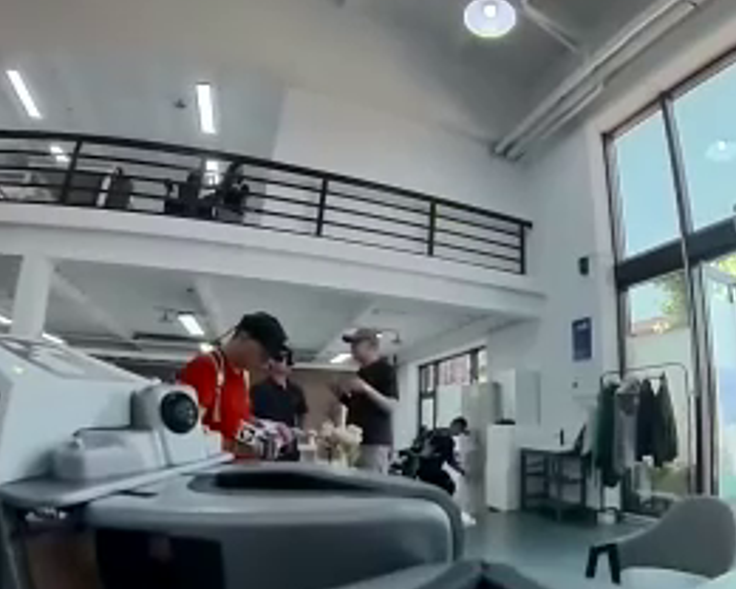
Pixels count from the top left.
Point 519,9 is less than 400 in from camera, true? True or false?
True
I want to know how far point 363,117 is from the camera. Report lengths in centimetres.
514.6 cm
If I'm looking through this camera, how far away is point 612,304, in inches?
159.1 in
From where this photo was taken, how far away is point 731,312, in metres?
2.989 m
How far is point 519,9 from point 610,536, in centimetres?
548.0 cm
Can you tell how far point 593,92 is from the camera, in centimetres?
424.8 cm
